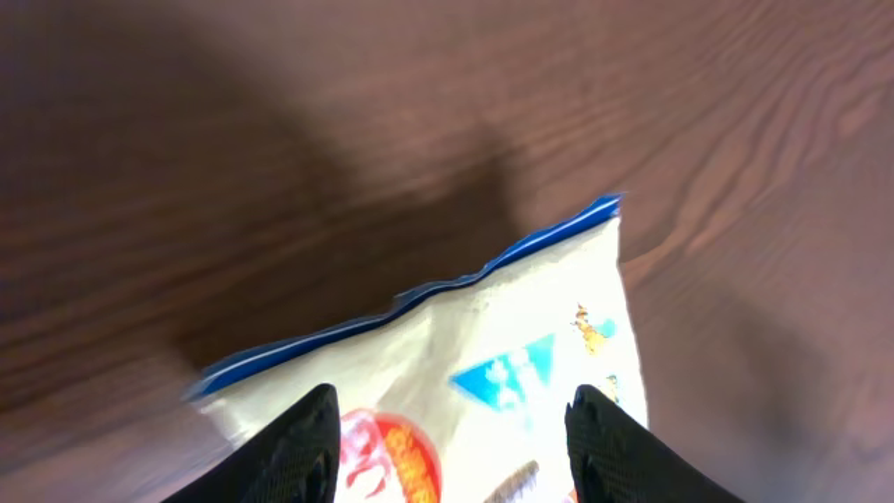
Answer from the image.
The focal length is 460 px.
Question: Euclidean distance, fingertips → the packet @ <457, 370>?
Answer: ~2.5 cm

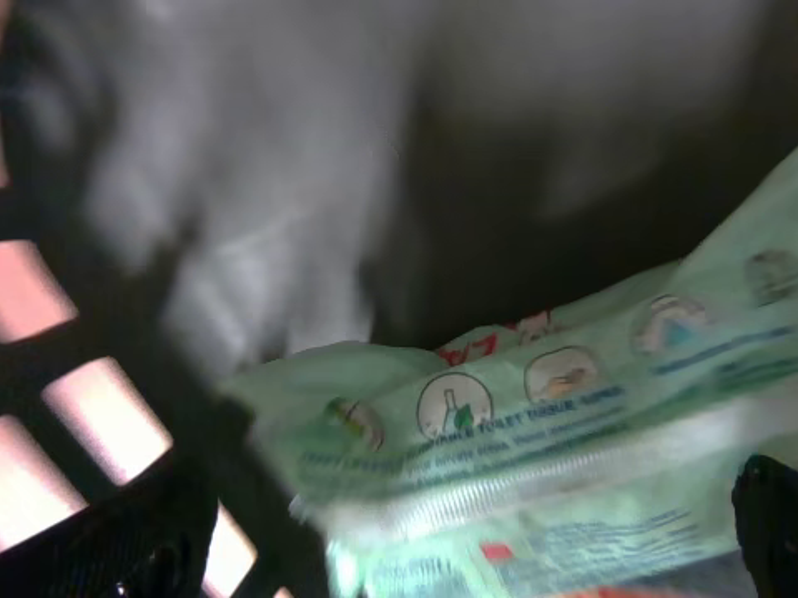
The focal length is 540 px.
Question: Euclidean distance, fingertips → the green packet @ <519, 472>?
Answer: ~1.1 cm

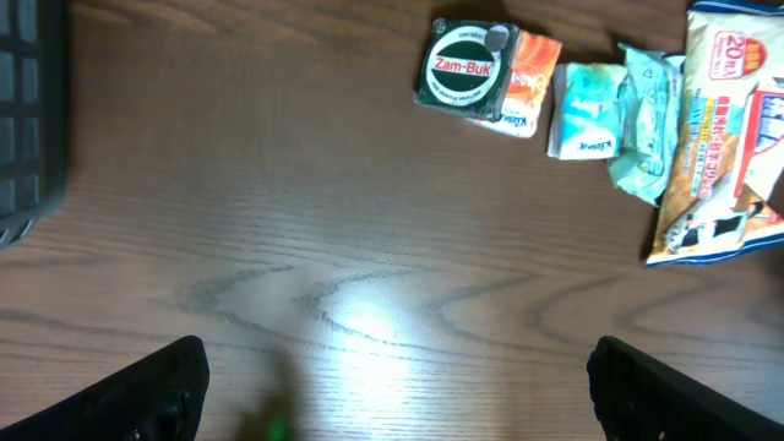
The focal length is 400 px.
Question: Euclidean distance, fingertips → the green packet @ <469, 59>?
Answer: ~24.3 cm

